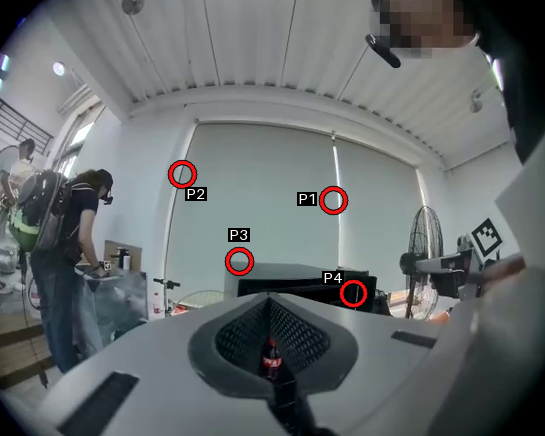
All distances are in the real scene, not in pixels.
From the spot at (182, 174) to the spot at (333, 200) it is 1.7 m.
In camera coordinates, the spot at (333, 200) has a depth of 1.5 m.
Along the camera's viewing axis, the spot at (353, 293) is 0.4 m out.
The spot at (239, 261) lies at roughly 1.2 m from the camera.
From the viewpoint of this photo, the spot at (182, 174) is 1.3 m away.
